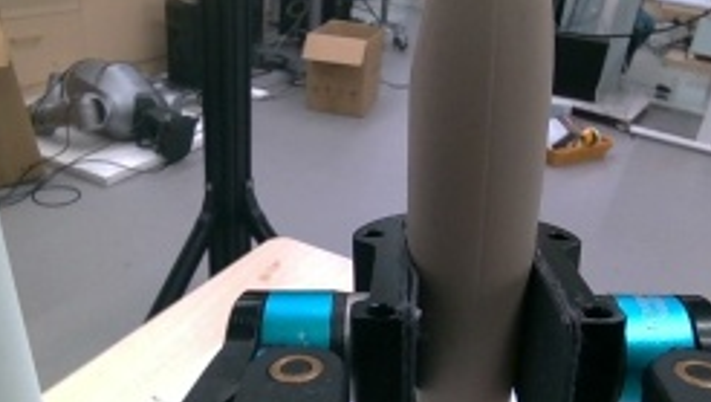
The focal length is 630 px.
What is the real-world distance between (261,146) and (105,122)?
59.6cm

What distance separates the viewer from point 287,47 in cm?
376.3

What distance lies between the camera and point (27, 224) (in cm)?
191.5

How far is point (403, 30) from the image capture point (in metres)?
4.727

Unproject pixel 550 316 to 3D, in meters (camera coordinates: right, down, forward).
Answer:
(0.027, 0.016, 0.083)

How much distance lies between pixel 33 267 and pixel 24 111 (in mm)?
620

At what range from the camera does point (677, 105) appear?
12.616 ft

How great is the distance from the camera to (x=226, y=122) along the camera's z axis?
4.549 feet

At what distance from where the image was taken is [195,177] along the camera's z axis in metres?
2.295

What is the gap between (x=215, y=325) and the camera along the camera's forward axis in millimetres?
588

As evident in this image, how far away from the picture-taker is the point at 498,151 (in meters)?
0.082

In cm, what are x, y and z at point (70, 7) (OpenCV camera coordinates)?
(-117.2, -79.8, 273.4)

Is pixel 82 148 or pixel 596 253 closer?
pixel 596 253

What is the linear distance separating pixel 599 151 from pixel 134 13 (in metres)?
2.265

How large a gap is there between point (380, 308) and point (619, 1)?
3955 millimetres

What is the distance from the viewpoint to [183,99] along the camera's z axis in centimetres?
273.7

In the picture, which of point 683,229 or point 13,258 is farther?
point 683,229

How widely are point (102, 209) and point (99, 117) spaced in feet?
1.677

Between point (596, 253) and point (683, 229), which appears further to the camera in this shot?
point (683, 229)

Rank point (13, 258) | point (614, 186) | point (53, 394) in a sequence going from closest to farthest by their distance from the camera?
point (53, 394), point (13, 258), point (614, 186)

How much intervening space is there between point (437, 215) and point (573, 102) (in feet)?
11.933

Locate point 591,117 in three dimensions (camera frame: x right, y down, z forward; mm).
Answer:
(1313, -464, 3435)

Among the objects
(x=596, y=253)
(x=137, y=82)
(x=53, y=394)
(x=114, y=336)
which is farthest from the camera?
(x=137, y=82)
